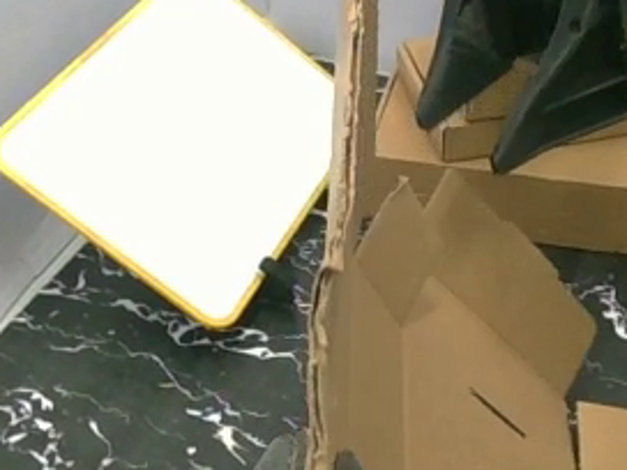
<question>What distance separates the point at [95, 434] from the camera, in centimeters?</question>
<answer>about 62.1 cm</answer>
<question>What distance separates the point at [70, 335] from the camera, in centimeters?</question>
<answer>about 69.2 cm</answer>
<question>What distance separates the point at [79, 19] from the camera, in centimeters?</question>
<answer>about 76.1 cm</answer>
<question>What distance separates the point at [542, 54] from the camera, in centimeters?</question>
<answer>about 51.5 cm</answer>
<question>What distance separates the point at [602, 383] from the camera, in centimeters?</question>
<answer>about 63.2 cm</answer>
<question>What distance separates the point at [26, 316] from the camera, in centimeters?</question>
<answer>about 71.0 cm</answer>
